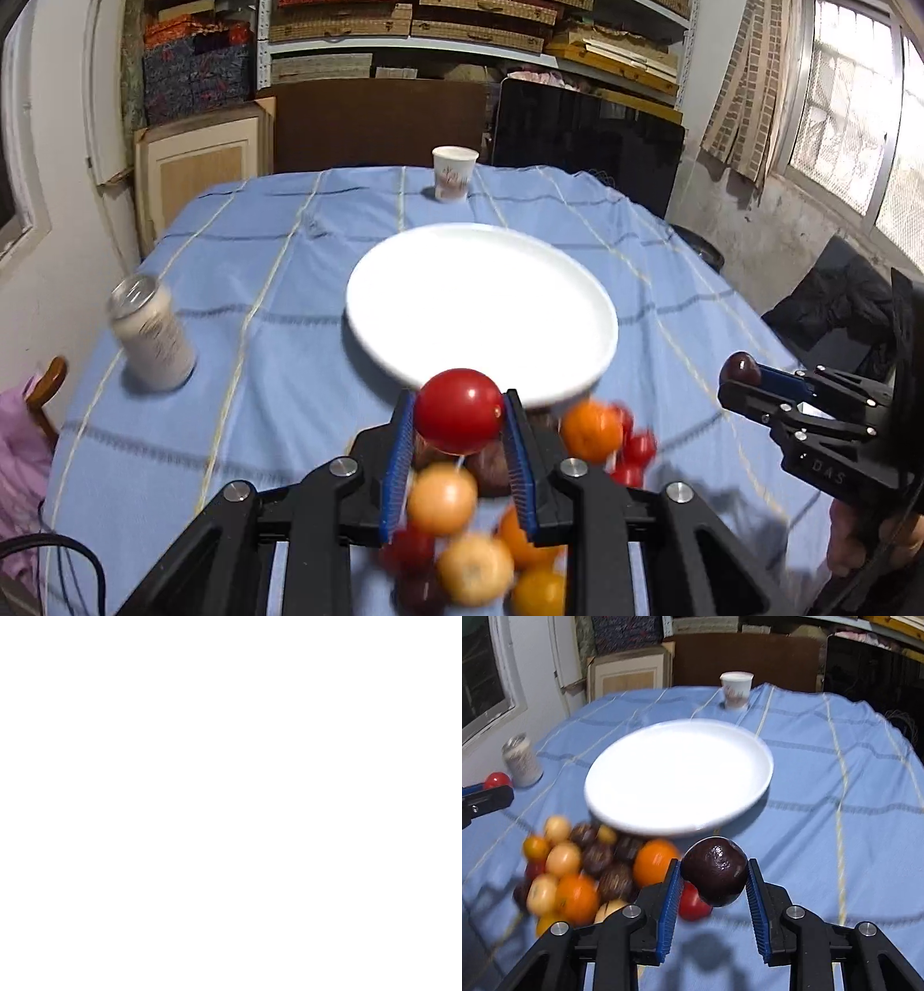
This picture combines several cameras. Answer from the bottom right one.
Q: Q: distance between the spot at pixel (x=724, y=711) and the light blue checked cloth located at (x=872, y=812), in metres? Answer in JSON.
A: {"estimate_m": 0.397}
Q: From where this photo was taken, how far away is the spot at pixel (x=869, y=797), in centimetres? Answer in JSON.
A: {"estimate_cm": 28.2}
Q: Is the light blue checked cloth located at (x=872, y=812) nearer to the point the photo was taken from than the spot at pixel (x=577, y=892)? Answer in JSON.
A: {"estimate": false}
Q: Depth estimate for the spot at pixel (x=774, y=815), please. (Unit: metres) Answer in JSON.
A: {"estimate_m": 0.284}
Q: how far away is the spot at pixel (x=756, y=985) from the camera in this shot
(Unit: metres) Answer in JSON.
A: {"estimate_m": 0.148}
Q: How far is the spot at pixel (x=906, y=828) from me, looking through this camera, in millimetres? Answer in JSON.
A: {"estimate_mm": 225}
